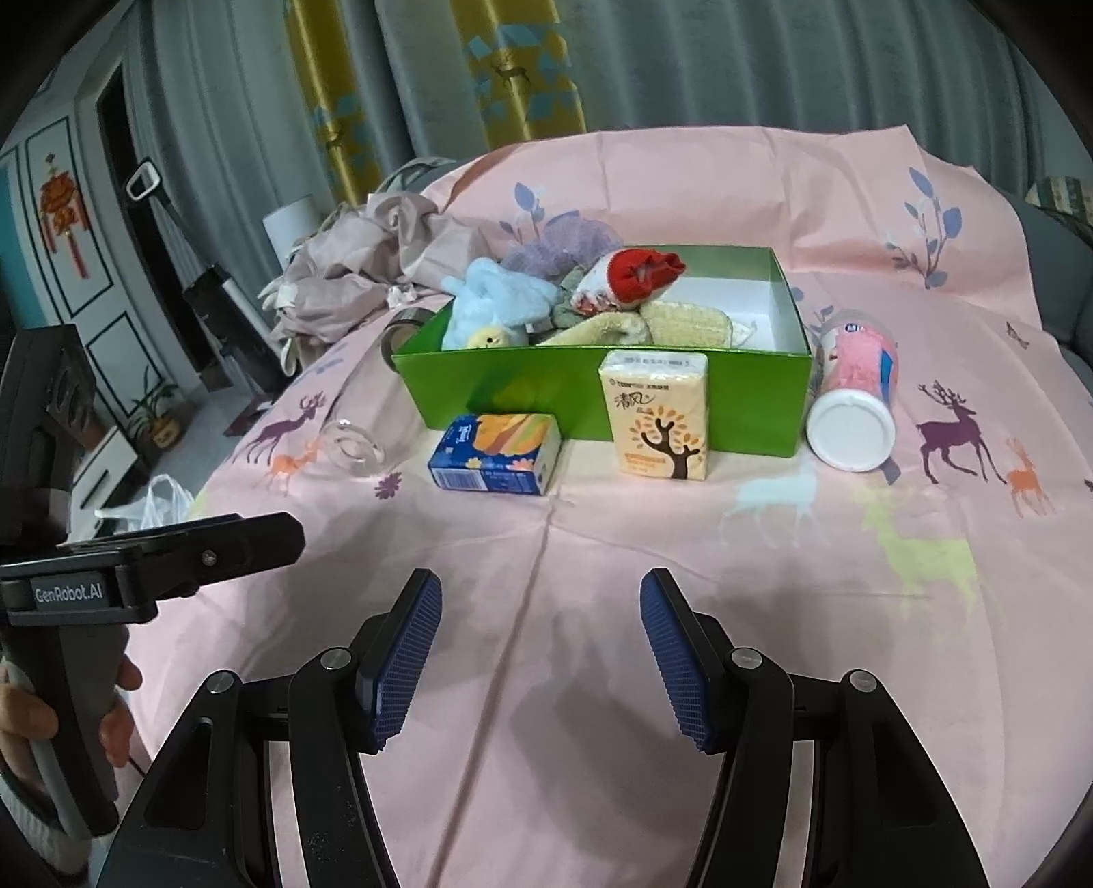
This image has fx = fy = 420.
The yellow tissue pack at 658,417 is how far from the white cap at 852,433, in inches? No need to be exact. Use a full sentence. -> The distance of the white cap at 852,433 from the yellow tissue pack at 658,417 is about 5 in.
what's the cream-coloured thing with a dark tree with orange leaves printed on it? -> it's a pack of tissues.
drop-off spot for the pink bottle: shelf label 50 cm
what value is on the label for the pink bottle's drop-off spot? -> 50 cm
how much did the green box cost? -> can't tell from the photo
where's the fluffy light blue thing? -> it's in the green box, at the left end.
